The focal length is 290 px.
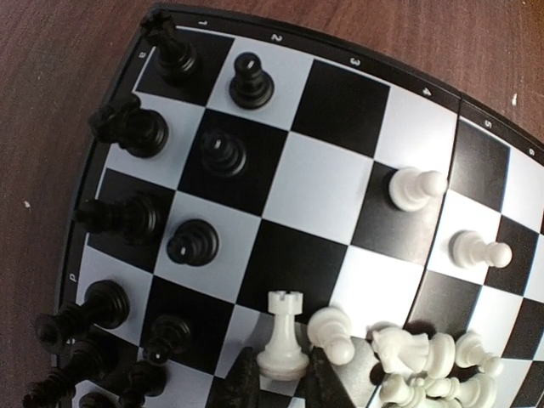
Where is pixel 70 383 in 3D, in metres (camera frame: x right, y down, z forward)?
(-0.074, 0.061, 0.070)

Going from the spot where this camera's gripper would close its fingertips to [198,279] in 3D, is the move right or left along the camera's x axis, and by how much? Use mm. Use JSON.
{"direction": "left", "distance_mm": 29}

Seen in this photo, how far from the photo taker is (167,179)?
0.096m

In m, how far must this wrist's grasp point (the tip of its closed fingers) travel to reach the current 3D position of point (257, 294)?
0.026

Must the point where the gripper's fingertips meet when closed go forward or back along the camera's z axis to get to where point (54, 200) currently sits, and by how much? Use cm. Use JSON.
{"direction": "forward", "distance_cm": 1.8}

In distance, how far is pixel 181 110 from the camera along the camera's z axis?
0.096 meters

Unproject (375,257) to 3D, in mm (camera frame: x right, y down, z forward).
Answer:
(34, 16, 97)

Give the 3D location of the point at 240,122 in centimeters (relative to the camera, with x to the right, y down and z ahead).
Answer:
(-1.4, -3.1, 9.6)

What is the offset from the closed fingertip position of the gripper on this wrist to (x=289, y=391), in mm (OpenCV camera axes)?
(3, 16, 3)

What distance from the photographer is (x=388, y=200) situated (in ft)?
0.319

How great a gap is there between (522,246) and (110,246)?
175 millimetres

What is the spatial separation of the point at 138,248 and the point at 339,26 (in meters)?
0.130

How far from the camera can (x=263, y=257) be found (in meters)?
0.096

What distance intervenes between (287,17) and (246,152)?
0.075 metres

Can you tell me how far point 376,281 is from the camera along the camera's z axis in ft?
0.317

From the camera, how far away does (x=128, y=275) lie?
3.74 inches

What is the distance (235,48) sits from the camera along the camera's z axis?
0.097 meters

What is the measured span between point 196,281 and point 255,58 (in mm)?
75

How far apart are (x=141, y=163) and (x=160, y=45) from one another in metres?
0.043

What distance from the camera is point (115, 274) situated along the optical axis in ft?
0.311

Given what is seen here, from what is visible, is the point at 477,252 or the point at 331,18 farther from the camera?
the point at 331,18

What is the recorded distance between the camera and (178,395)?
0.095 meters

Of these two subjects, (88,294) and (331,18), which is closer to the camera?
(88,294)

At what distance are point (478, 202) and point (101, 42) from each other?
19.5cm
